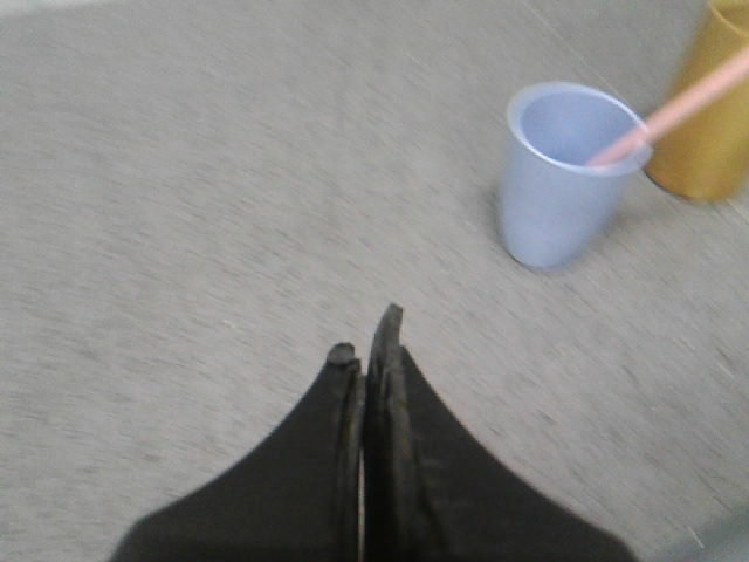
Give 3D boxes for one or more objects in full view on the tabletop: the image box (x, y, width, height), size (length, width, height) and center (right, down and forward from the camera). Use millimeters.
light blue cup: [499, 82, 153, 187], [76, 75, 108], [118, -60, 377] mm

